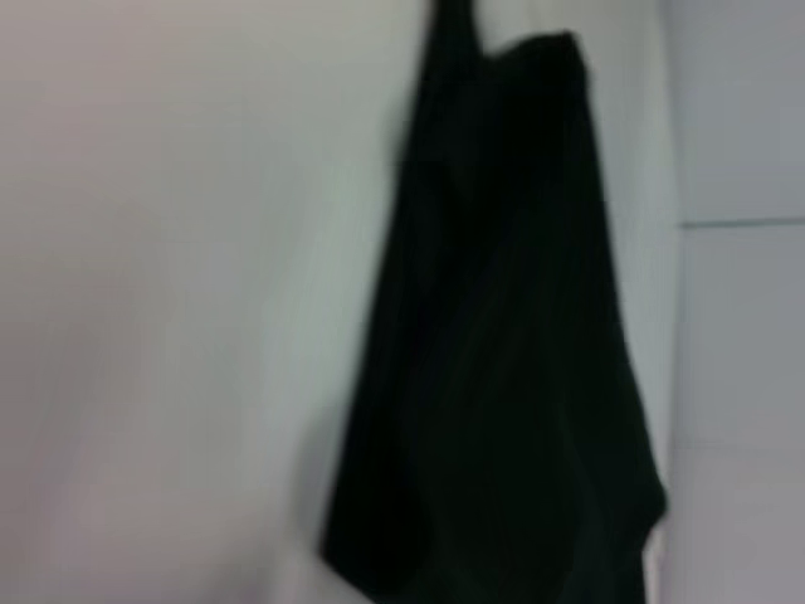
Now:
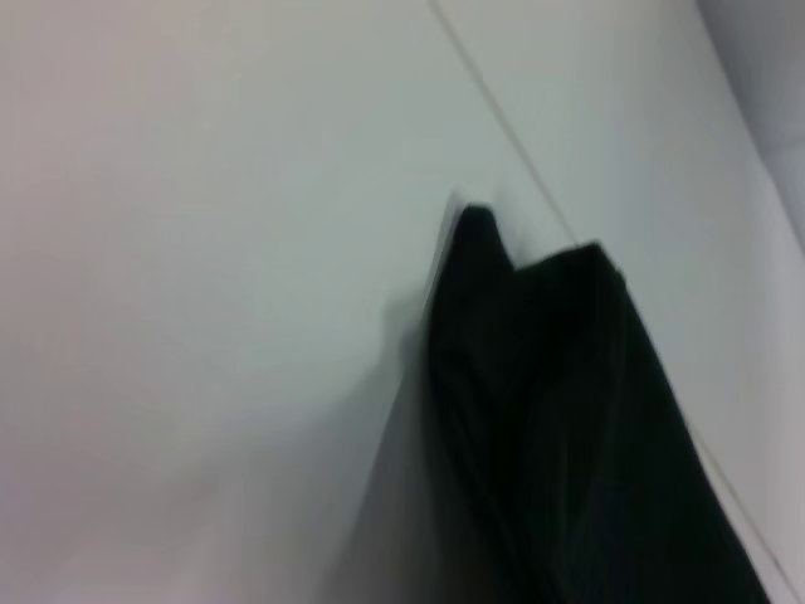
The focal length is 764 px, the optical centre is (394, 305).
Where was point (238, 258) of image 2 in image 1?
out of view
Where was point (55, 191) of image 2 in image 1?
out of view
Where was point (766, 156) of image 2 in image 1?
out of view
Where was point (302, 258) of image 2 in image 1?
out of view
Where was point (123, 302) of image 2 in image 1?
out of view
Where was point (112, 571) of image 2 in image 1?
out of view
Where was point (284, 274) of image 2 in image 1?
out of view
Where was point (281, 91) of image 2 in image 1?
out of view
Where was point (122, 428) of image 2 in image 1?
out of view
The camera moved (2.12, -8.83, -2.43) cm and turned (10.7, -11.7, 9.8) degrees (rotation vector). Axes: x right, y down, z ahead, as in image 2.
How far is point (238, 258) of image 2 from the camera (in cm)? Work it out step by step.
Same point in image 1: out of view, so can't triangulate
Estimated depth ≈ 21.2 cm
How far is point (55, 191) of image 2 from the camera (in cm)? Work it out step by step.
Same point in image 1: out of view, so can't triangulate
Estimated depth ≈ 17.2 cm
